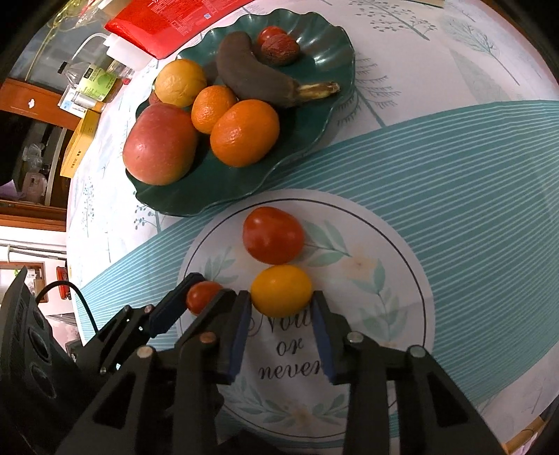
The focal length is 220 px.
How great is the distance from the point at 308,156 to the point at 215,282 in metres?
0.107

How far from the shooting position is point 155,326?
121mm

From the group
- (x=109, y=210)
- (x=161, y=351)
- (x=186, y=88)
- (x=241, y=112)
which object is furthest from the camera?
(x=109, y=210)

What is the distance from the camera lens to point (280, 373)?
133 mm

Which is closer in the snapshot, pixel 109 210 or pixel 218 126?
pixel 218 126

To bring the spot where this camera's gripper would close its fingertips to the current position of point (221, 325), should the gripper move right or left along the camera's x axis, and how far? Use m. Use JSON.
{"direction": "left", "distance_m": 0.030}

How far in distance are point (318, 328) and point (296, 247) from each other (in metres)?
0.044

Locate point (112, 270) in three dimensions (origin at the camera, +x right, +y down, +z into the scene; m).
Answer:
(-0.224, 0.039, 0.219)

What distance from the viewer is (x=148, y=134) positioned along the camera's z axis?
117mm

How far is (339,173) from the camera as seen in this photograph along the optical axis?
0.127m

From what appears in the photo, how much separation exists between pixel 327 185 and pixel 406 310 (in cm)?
9.2

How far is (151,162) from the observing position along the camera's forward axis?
127 millimetres

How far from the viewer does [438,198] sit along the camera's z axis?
4.08 inches

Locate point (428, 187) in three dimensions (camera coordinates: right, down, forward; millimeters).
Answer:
(92, -33, 106)

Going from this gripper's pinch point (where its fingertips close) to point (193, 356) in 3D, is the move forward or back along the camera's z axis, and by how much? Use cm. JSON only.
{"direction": "back", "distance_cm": 6.4}

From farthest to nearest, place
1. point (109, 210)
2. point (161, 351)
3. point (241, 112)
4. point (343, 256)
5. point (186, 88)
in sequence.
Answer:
1. point (109, 210)
2. point (186, 88)
3. point (343, 256)
4. point (241, 112)
5. point (161, 351)

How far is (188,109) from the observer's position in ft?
0.555

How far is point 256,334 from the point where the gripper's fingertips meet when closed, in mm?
37

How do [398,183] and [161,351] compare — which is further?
[398,183]

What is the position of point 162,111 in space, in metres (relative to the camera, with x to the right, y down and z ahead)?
(-0.087, -0.095, 0.119)

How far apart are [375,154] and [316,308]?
0.100m

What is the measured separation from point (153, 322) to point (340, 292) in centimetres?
12.5

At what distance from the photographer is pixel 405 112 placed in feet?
0.364

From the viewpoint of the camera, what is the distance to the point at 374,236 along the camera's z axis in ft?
0.387

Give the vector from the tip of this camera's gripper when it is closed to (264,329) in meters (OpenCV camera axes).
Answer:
(-0.012, 0.025, 0.010)

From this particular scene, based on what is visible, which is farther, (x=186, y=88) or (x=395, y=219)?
(x=186, y=88)

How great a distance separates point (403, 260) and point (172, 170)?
0.554 feet
